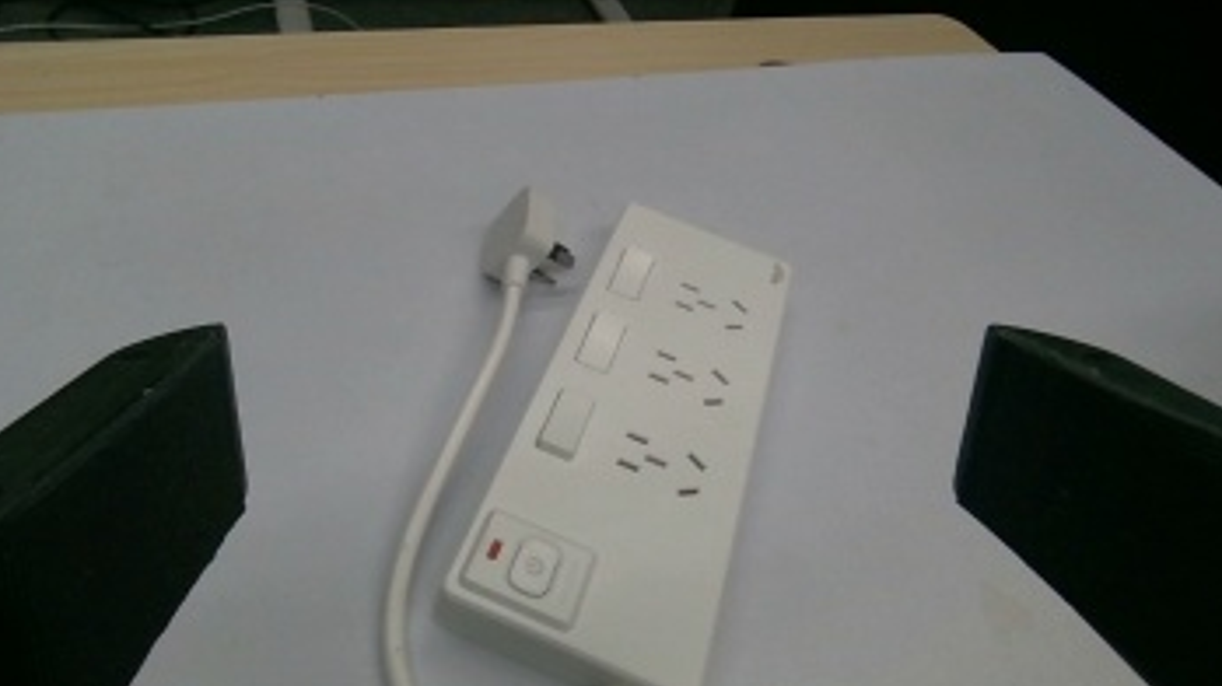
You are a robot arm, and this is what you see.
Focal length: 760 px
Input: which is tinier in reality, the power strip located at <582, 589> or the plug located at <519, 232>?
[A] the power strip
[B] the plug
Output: B
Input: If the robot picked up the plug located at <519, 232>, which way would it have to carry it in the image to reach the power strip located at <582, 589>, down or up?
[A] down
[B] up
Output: A
